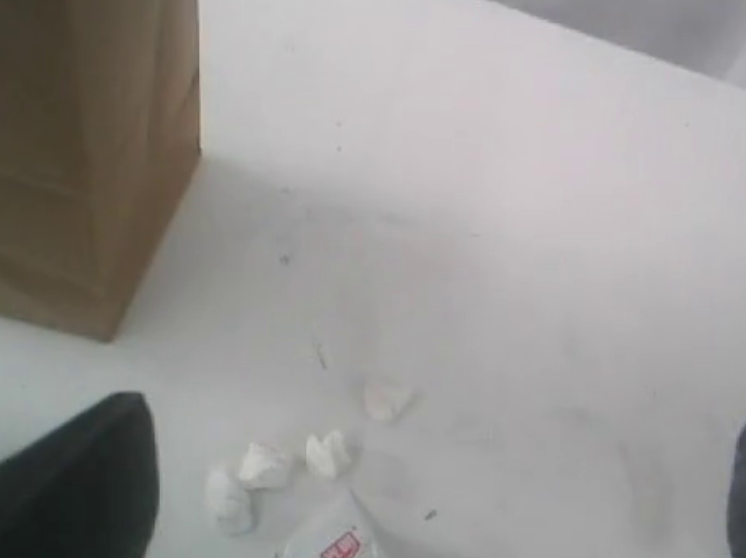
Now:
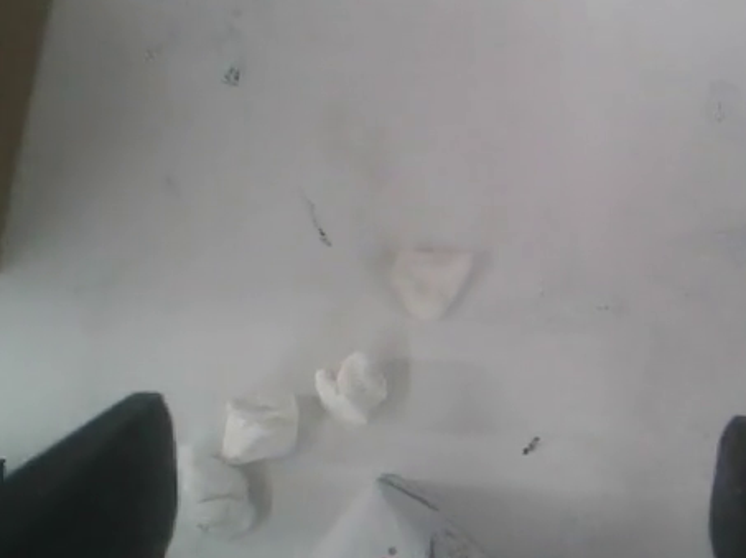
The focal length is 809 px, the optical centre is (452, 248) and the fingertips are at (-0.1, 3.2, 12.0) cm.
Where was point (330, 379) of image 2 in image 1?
[318, 442]
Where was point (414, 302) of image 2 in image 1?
[374, 408]
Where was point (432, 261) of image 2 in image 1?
[390, 385]
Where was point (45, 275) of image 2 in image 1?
[143, 350]
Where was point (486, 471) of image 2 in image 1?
[401, 524]
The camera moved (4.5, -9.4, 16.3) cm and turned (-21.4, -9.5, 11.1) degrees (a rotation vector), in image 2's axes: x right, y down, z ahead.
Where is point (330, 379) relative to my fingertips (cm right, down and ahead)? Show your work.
In image 1: (318, 442)
Lens distortion: small
With the camera's turn undone = (318, 442) rotated by (21.4, 9.5, -11.1) degrees = (465, 145)
Parallax in y = 145 - 379 = -234 px
Pixels from centre = 145 - 248 = -103 px
Depth = (focal length * move down - pixels from centre * move ahead) / parallax = (809 * (-9.4) - (-103) * 16.3) / (-234) = (-7604.6 - (-1678.9)) / (-234) = -5925.7 / (-234) = 25.3 cm
Right of the camera = (x - centre x) * depth / focal length = (330 - 452) * 25.3 / 809 = -3.8 cm
Down from the camera = (y - centre y) * depth / focal length = (379 - 248) * 25.3 / 809 = 4.1 cm
Offset = (right, down, depth) - fingertips = (-3.8, 4.1, 25.3) - (-0.1, 3.2, 12.0) = (-3.7, 0.9, 13.3) cm
Between the fingers? no
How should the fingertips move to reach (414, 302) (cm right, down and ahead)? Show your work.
In image 1: (374, 408)
Lens distortion: small
With the camera's turn undone = (374, 408) rotated by (21.4, 9.5, -11.1) degrees = (512, 102)
Parallax in y = 102 - 302 = -200 px
Pixels from centre = 102 - 248 = -146 px
Depth = (focal length * move down - pixels from centre * move ahead) / parallax = (809 * (-9.4) - (-146) * 16.3) / (-200) = (-7604.6 - (-2379.8)) / (-200) = -5224.8 / (-200) = 26.1 cm
Right of the camera = (x - centre x) * depth / focal length = (414 - 452) * 26.1 / 809 = -1.2 cm
Down from the camera = (y - centre y) * depth / focal length = (302 - 248) * 26.1 / 809 = 1.7 cm
Offset = (right, down, depth) - fingertips = (-1.2, 1.7, 26.1) - (-0.1, 3.2, 12.0) = (-1.1, -1.5, 14.1) cm
Between the fingers? no
